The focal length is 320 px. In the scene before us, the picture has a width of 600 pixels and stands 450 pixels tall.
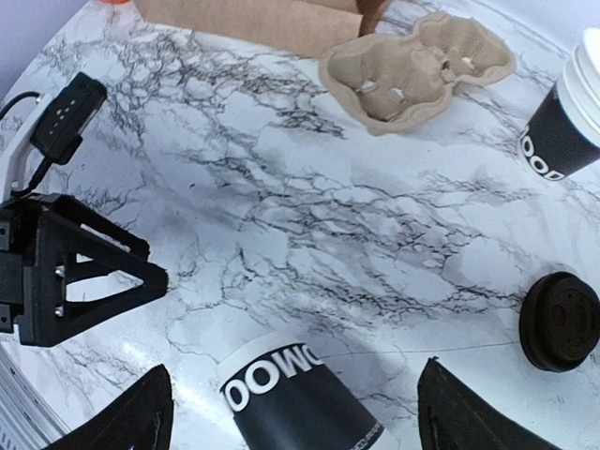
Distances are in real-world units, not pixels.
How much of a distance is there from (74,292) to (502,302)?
39.1cm

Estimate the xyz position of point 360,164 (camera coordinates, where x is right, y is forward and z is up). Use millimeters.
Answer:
(59, 275, 50)

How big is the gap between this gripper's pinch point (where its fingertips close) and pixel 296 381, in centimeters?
8.3

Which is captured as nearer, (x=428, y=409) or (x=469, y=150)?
(x=428, y=409)

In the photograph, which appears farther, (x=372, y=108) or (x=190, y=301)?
(x=372, y=108)

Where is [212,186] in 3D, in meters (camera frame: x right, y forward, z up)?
(-0.071, 0.280, 0.032)

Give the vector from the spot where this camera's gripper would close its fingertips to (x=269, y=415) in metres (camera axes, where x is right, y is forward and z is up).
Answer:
(-0.014, 0.063, -0.055)

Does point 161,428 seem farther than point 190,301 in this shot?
No

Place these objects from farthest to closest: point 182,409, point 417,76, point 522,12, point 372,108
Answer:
point 522,12 → point 372,108 → point 417,76 → point 182,409

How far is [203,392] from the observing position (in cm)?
22.9

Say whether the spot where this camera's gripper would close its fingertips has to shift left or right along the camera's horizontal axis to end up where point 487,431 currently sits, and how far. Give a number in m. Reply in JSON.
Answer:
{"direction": "right", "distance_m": 0.043}

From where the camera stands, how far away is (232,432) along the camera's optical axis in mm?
218

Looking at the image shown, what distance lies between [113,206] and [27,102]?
29.1cm

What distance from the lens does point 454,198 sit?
259 mm

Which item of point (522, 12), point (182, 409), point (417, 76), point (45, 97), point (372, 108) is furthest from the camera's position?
point (522, 12)

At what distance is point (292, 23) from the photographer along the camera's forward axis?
285 mm

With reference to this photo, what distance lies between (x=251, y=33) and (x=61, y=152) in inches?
10.03

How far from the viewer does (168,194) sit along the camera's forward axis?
0.923 ft

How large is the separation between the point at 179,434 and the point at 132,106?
13.16 inches

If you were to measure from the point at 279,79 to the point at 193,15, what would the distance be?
0.15 m

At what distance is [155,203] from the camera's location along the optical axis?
0.28m

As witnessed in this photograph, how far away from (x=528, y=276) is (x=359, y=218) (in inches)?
6.52

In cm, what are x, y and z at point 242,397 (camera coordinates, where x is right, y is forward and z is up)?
(-2.9, 16.7, -10.1)

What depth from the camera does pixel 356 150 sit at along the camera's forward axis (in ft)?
0.91

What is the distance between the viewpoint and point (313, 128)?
0.946ft

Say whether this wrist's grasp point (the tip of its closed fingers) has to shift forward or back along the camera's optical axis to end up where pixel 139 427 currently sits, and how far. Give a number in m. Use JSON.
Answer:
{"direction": "back", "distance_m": 0.025}

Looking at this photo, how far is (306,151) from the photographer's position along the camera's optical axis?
0.28m
